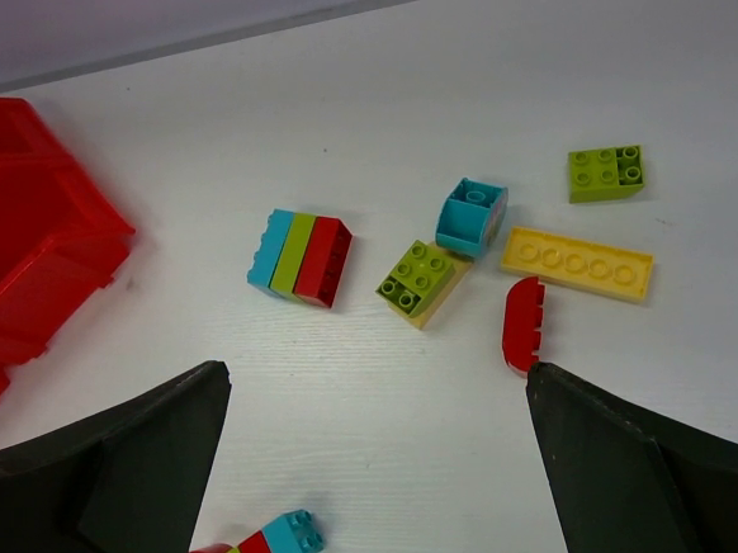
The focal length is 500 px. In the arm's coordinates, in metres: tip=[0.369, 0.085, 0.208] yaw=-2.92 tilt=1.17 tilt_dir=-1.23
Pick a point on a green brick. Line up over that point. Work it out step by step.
Green brick: pixel (605, 174)
Going straight down, the gripper lands at: (459, 420)
Offset right in the image ≈ 0.110 m
Offset up in the image ≈ 0.162 m
Image right, in the arm's axes = (cos(yaw), sin(yaw)) = (cos(-2.92), sin(-2.92)) = (-0.976, -0.220)
Image up, in the arm's axes = (-sin(yaw), cos(yaw)) = (0.220, -0.976)
Move = offset right × image right + offset up × image up = 0.110 × (-0.976, -0.220) + 0.162 × (0.220, -0.976) = (-0.072, -0.182) m
Target = tip + move = (0.369, 0.085) + (-0.072, -0.182) = (0.297, -0.097) m
Length of the move = √((-0.072)² + (-0.182)²) = 0.196 m
Already lined up (within 0.02 m)? 0.196 ≥ 0.02, so no
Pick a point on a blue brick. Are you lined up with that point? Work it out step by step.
Blue brick: pixel (293, 535)
Going straight down, the gripper lands at: (459, 420)
Offset right in the image ≈ -0.106 m
Offset up in the image ≈ -0.073 m
Image right, in the arm's axes = (cos(yaw), sin(yaw)) = (cos(-2.92), sin(-2.92)) = (-0.976, -0.220)
Image up, in the arm's axes = (-sin(yaw), cos(yaw)) = (0.220, -0.976)
Move = offset right × image right + offset up × image up = -0.106 × (-0.976, -0.220) + (-0.073) × (0.220, -0.976) = (0.087, 0.095) m
Target = tip + move = (0.369, 0.085) + (0.087, 0.095) = (0.456, 0.180) m
Length of the move = √(0.087² + 0.095²) = 0.129 m
Lined up (within 0.02 m)? 0.129 ≥ 0.02, so no
